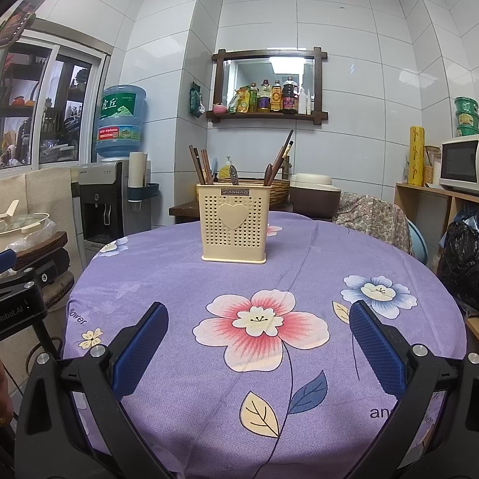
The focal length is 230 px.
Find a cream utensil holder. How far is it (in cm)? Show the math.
Location: (234, 223)
Edge pixels: (200, 221), (267, 224)
Size in pixels = √((267 − 200)² + (224 − 221)²) = 67 px
True size ≈ 13.0 cm
Distance from the camera = focal length × true size ÷ size in pixels = 230 × 13.0 ÷ 67 = 44.6 cm
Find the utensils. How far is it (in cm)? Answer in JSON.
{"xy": [276, 164], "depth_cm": 42.2}
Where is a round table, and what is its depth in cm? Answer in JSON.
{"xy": [387, 258], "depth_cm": 49.3}
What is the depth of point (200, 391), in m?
0.168
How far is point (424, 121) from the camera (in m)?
1.058
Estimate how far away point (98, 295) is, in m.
0.288
